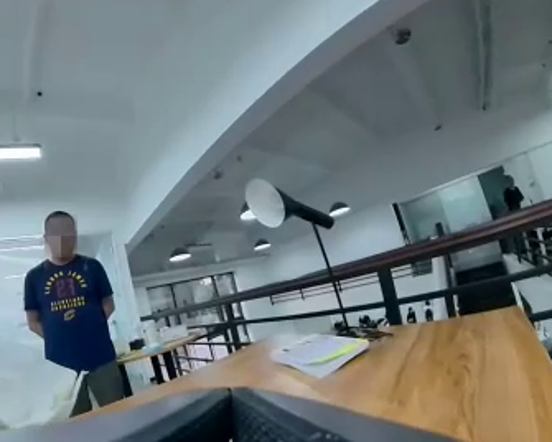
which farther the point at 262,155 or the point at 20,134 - The point at 262,155
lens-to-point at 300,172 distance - 6.44 m
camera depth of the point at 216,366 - 0.80 m
